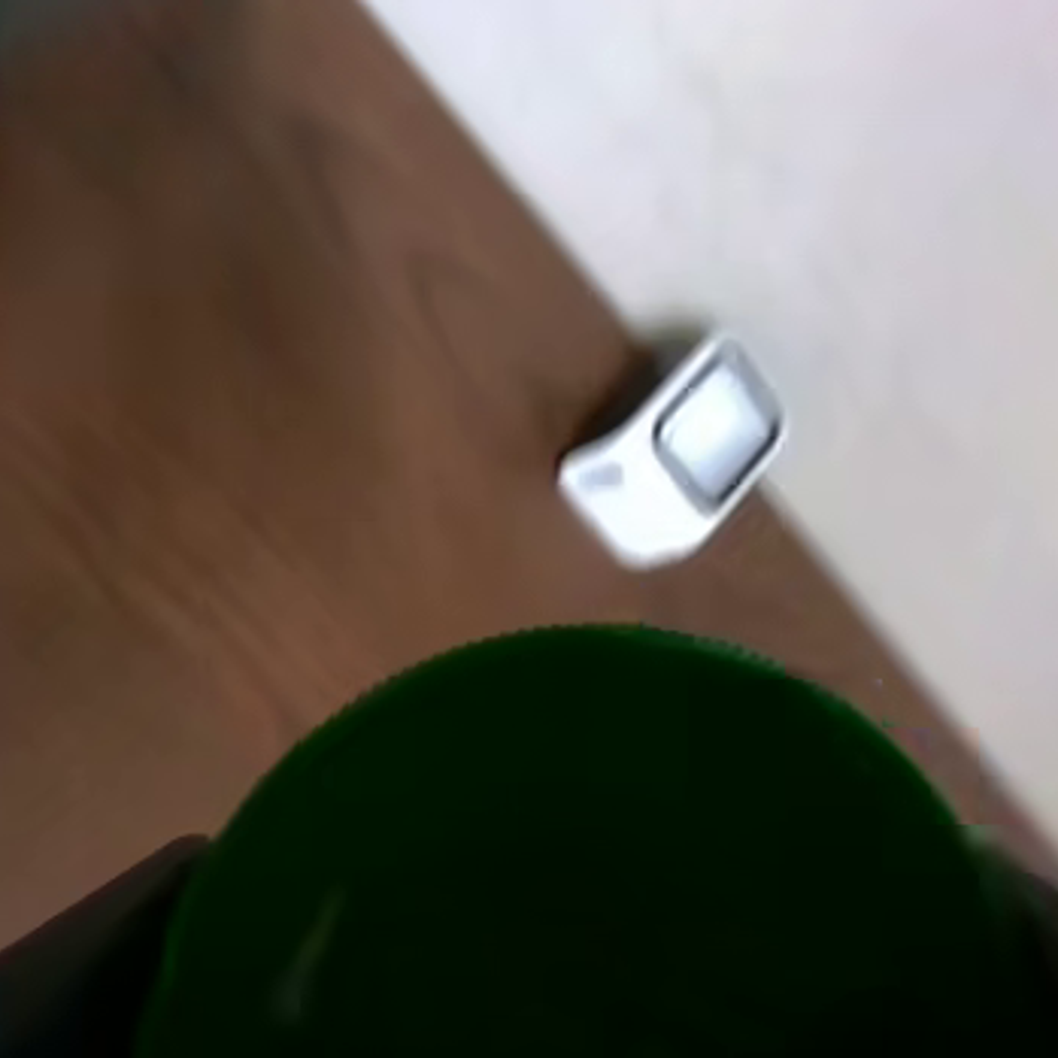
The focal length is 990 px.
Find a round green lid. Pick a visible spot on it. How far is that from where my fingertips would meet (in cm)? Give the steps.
Where the fingertips would meet: at (589, 895), depth: about 9.5 cm
Round green lid: at (595, 868), depth: about 7.6 cm
Ahead = object depth - fingertip depth = 7.6 - 9.5 = -1.9 cm
Right of the fingertips: about 0.1 cm
Down from the fingertips: about -0.9 cm
Total distance = sqrt(ahead^2 + right^2 + down^2) = sqrt((-1.9)^2 + 0.1^2 + (-0.9)^2) = 2.1 cm
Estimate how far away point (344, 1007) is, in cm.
7.3
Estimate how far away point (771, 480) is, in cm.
74.3
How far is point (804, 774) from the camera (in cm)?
7.9
